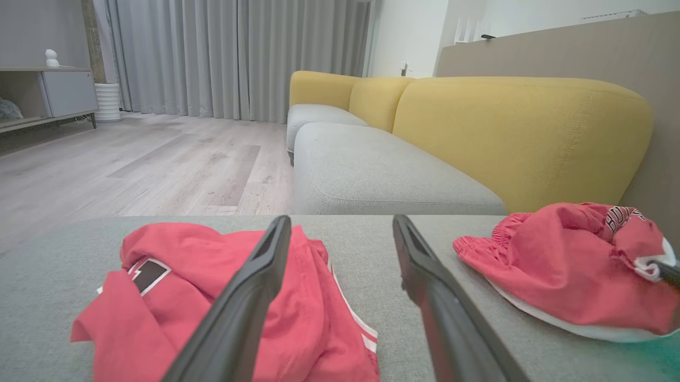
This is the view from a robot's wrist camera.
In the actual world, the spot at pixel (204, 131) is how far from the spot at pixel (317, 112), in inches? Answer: I get 48.7in.
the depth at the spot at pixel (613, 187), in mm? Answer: About 675mm from the camera.
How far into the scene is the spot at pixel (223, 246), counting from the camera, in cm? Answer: That's 25.3cm.
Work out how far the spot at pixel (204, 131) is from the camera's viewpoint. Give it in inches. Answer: That's 98.7in.
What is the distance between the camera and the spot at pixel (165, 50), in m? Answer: Roughly 2.873m from the viewpoint.
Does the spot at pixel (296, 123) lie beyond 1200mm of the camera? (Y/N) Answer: Y
